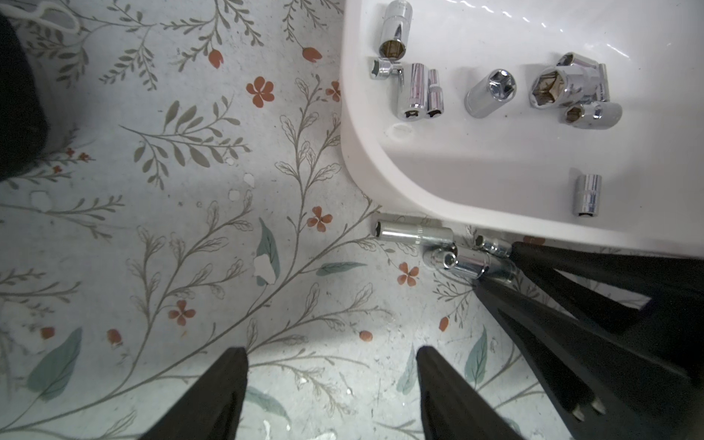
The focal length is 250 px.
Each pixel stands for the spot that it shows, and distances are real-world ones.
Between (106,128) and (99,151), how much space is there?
12 millimetres

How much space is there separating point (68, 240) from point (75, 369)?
0.06 metres

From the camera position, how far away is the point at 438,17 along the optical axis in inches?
6.51

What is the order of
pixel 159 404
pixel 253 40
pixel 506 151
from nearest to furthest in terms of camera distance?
pixel 159 404 < pixel 253 40 < pixel 506 151

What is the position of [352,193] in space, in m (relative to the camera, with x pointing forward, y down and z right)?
(0.151, -0.015, -0.001)

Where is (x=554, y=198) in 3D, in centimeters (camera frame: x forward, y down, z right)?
(17.3, -1.3, 13.2)

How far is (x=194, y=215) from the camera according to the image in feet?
0.44

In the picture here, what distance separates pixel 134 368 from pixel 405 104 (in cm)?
19.9

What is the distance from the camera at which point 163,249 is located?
0.13 metres

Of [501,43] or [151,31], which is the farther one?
[501,43]

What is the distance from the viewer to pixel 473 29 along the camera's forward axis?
16.8 centimetres

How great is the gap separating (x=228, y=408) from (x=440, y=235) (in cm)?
12.9

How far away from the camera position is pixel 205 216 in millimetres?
134

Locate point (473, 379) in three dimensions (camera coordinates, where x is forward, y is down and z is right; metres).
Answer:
(0.156, 0.089, 0.073)

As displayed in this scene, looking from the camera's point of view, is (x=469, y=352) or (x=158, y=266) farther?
(x=469, y=352)

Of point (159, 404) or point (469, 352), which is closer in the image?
point (159, 404)

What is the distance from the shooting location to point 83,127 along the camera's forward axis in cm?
12.5

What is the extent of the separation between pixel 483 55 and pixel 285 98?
5.18 inches

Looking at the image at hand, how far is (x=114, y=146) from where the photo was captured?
0.417 feet

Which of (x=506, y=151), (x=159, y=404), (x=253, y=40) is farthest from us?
(x=506, y=151)

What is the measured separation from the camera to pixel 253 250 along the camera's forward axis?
13.8cm

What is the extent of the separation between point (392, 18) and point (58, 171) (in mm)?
203

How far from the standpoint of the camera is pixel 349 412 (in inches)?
5.54
